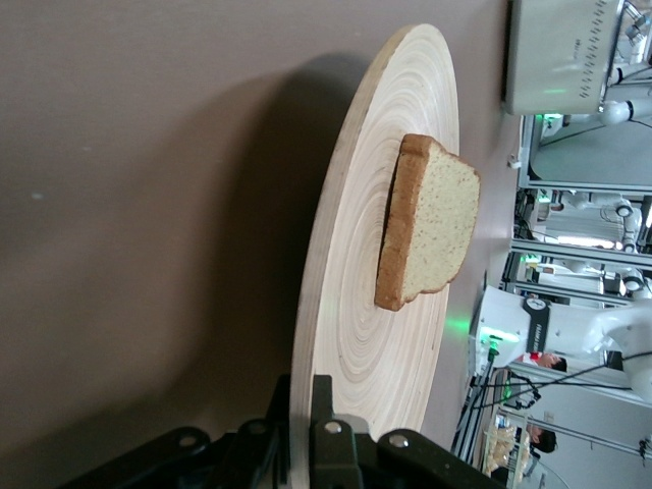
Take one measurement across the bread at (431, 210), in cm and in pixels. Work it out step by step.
Real size ≈ 10.6 cm
Edge pixels: (413, 299), (445, 148)
Size in pixels = sqrt((445 - 413)^2 + (299 - 148)^2) = 154 px
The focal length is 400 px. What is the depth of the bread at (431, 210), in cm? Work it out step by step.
Depth = focal length * real size / size in pixels = 400 * 10.6 / 154 = 27.5 cm
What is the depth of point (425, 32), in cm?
19.8
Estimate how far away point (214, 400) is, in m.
0.168
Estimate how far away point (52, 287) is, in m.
0.109
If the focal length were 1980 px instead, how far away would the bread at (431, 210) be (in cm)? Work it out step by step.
Depth = focal length * real size / size in pixels = 1980 * 10.6 / 154 = 136.3 cm
